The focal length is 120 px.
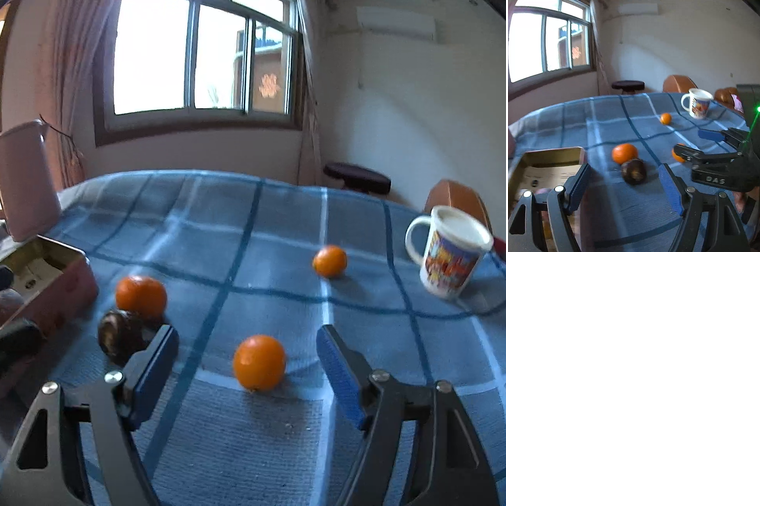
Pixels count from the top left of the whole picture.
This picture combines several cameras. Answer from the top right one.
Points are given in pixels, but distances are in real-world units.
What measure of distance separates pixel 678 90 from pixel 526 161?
140.8cm

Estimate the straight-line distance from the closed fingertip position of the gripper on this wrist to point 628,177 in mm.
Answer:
59

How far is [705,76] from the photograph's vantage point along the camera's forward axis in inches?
82.01

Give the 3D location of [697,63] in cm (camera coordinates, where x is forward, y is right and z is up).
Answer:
(199.5, 134.0, 130.9)

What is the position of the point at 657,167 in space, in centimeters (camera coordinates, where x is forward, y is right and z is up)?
(21.5, 4.7, -7.8)

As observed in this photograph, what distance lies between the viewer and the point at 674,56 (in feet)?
6.692

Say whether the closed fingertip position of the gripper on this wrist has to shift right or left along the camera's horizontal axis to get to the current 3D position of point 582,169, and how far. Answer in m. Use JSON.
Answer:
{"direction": "left", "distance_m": 0.035}

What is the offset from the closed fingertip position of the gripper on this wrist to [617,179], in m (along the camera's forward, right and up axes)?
(0.059, -0.017, -0.048)

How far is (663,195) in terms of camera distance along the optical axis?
16.2cm

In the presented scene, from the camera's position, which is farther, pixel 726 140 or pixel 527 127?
pixel 527 127

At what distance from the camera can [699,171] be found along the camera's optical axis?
10.4 cm

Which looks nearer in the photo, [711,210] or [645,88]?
[711,210]

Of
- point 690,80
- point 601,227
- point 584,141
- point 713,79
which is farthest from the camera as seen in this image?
point 713,79

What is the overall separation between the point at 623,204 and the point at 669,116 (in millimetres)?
285

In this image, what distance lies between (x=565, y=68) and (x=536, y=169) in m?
1.728

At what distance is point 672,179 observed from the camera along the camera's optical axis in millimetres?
81

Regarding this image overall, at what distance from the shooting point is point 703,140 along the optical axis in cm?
29.2

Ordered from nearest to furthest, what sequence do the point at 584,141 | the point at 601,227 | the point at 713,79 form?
the point at 601,227 < the point at 584,141 < the point at 713,79

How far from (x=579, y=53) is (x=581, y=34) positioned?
0.420 m

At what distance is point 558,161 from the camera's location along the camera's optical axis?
0.196 meters

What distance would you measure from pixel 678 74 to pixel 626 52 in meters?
1.178

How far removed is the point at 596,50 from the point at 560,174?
243.4 centimetres

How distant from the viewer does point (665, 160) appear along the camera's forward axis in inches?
9.10

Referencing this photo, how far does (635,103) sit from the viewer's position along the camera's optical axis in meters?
0.422

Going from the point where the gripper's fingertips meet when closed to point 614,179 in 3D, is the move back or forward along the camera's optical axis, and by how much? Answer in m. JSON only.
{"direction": "forward", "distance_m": 0.058}

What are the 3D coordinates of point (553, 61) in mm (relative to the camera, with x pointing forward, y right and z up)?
(1152, -1041, 890)
